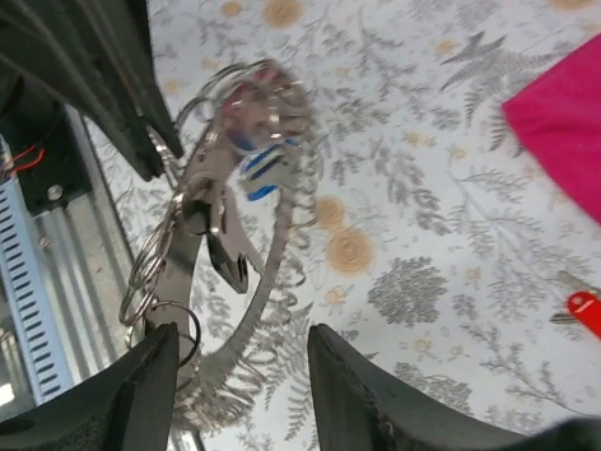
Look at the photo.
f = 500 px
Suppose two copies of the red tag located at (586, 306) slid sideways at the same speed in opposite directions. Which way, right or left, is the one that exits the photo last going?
left
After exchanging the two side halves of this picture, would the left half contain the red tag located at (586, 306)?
yes
